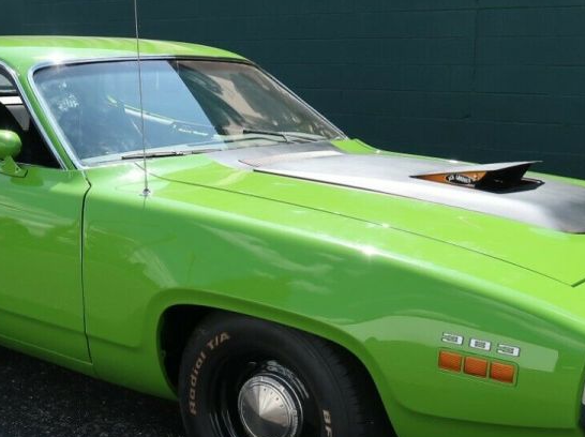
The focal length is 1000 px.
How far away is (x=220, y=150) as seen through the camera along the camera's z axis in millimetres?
3970

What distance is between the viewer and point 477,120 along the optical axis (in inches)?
331

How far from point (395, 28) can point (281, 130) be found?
183 inches

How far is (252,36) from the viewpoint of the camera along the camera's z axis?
9696mm

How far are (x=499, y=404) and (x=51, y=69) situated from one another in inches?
88.2

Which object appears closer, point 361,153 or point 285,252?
point 285,252

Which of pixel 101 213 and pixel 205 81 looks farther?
pixel 205 81

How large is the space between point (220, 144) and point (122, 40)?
796 millimetres

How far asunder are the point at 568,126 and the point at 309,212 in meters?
5.27

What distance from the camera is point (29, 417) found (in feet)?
13.1

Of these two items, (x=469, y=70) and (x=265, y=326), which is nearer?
(x=265, y=326)

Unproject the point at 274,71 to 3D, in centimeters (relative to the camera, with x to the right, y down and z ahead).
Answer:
(-17, -136, 953)

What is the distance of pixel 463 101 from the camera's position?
27.7 feet

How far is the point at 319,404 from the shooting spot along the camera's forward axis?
2.93 m

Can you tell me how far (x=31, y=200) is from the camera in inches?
141

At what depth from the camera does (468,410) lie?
8.84ft

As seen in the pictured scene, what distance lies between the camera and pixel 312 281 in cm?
290

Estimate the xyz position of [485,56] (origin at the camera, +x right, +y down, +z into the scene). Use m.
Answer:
(1.54, -1.29, 8.29)

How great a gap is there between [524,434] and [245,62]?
2.64 m

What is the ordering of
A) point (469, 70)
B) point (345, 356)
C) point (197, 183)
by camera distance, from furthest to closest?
point (469, 70) → point (197, 183) → point (345, 356)

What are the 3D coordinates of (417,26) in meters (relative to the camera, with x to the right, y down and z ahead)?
(1.03, -1.59, 8.63)

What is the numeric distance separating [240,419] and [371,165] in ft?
3.85

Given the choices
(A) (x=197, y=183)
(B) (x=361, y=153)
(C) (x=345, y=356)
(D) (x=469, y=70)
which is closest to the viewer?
(C) (x=345, y=356)
